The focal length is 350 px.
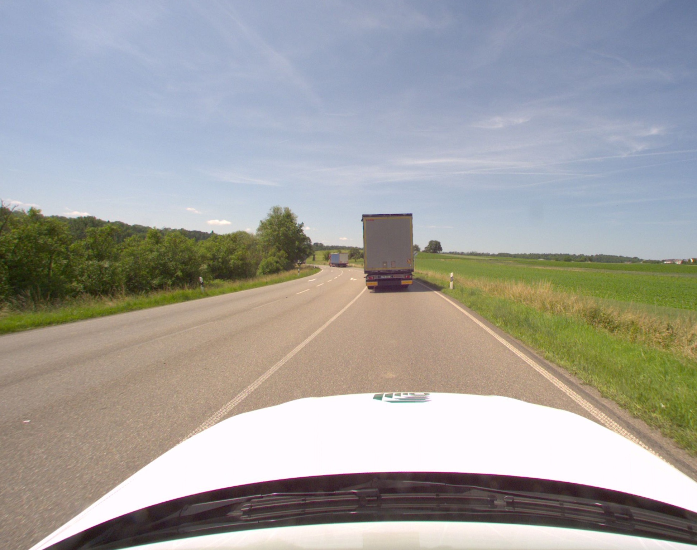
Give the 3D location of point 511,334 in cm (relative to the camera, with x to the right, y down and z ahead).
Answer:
(343, 124, 690)

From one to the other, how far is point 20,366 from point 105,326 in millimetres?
4000

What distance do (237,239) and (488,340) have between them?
138 ft

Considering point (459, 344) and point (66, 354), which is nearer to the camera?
point (459, 344)

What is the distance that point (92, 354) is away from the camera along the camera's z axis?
22.7ft

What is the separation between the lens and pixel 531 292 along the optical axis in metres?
10.5

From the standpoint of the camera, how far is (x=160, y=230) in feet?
99.6

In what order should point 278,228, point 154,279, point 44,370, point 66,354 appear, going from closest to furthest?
point 44,370 < point 66,354 < point 154,279 < point 278,228

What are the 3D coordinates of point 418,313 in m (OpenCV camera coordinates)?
(2.14, 1.13, 10.17)

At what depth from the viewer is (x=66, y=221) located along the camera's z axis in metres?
22.0

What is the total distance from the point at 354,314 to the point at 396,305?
8.24 ft

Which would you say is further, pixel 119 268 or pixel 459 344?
pixel 119 268

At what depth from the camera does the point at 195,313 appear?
12.3 meters

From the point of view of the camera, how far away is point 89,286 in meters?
21.9

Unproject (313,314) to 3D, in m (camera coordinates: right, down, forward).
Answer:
(-0.97, 1.17, 10.93)

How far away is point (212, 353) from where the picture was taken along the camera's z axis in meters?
6.52

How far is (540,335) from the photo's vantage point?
6.48m

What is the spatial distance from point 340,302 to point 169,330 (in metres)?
6.17

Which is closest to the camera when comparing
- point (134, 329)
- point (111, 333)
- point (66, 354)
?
point (66, 354)

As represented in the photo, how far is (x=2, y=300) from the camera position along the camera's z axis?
19.1 m

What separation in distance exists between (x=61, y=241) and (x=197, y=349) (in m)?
20.0

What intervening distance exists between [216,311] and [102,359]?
6.07m

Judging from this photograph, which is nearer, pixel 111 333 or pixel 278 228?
pixel 111 333
